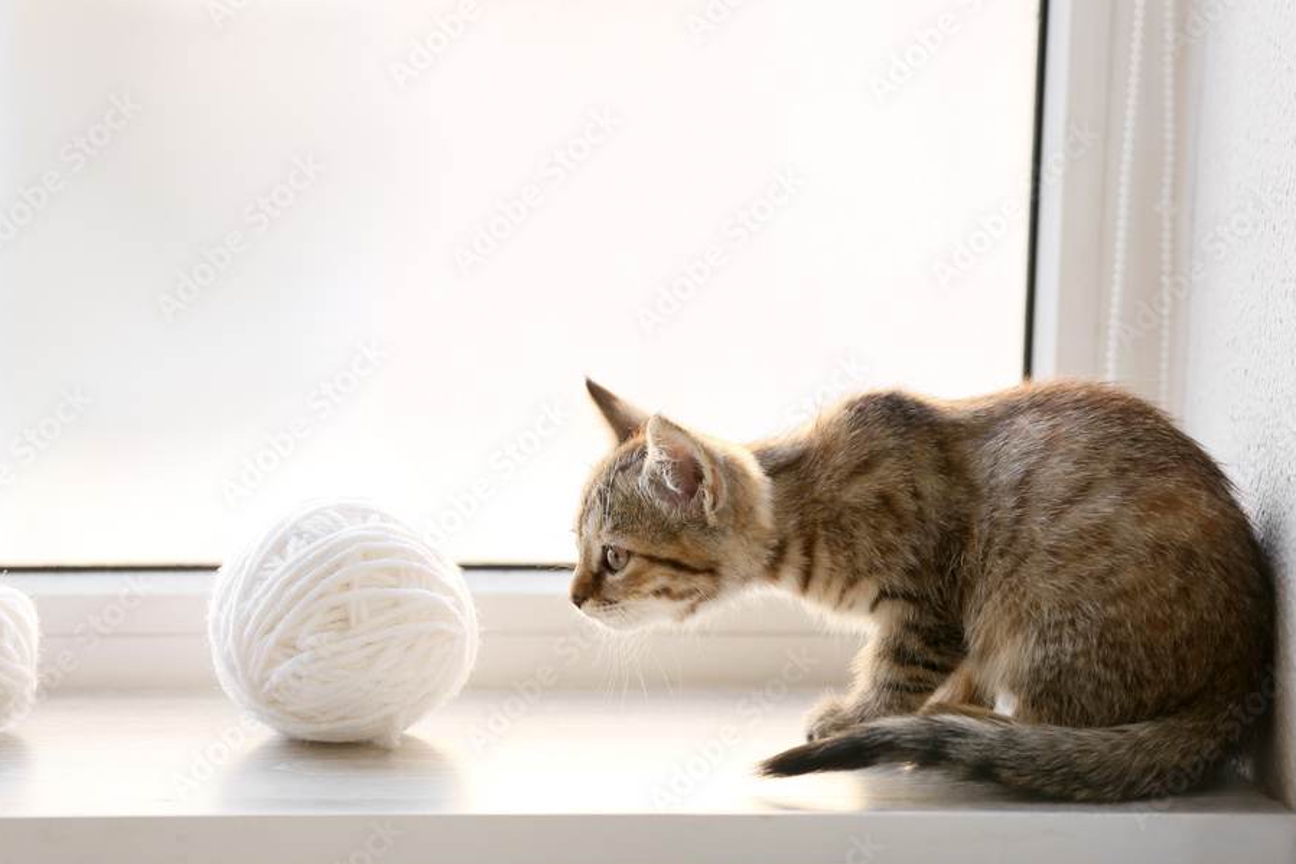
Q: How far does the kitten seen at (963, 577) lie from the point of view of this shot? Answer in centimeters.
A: 64.4 centimeters.
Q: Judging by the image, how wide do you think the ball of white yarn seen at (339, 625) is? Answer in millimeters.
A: 92 millimeters or so.
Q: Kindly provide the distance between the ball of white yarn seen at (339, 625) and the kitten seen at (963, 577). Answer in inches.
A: It's about 8.6 inches.
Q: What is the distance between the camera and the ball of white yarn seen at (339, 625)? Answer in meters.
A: Looks like 0.624 meters.
